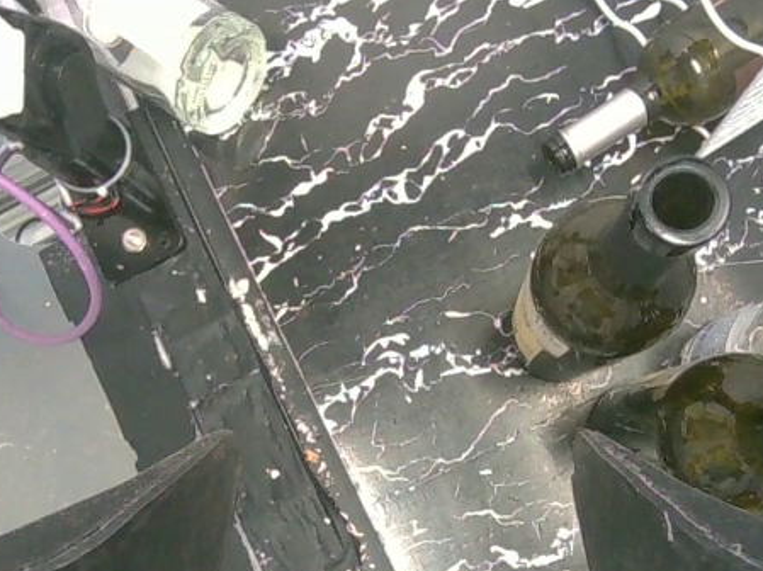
The Euclidean distance from the gripper fingertips to the dark bottle near (610,282) is 15.0 centimeters.
For the fingers to line up with the wine bottle near (740,427), the hand should shift 13.2 centimeters to the right.
Only counting the approach direction, the wine bottle near (740,427) is forward of the fingertip plane by 6.9 centimeters.
